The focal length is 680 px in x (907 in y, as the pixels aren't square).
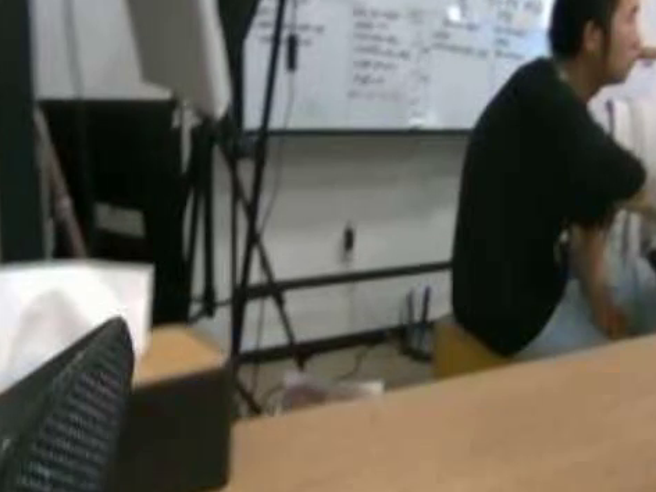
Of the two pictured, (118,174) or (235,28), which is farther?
(118,174)

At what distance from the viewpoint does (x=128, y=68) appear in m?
2.411

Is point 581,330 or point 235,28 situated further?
point 581,330

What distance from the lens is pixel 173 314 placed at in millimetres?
2354

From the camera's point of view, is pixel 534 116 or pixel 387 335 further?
pixel 387 335

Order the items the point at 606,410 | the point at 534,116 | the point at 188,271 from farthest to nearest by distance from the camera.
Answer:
1. the point at 188,271
2. the point at 534,116
3. the point at 606,410

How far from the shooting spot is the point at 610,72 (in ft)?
5.646

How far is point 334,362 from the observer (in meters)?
2.892

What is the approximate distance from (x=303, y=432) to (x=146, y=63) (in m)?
0.934

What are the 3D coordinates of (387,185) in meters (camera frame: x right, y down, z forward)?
(0.259, -0.196, 2.955)

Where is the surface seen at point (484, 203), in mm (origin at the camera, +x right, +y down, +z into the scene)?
(414, -83, 1782)

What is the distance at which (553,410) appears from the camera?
0.666 m

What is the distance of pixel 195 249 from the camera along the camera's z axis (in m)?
2.334

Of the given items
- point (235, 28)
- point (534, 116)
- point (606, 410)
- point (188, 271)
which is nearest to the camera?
point (606, 410)

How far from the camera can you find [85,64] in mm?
2350

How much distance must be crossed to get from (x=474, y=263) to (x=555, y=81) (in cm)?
40.8

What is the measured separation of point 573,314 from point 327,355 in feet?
4.443

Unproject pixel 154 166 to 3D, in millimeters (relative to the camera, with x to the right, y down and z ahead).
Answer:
(-596, -206, 2367)

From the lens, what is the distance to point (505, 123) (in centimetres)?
174.1

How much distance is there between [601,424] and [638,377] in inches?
5.35

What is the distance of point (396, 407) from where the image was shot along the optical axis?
665 mm

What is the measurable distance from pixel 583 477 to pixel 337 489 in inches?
8.13

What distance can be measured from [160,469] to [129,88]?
209.6 centimetres
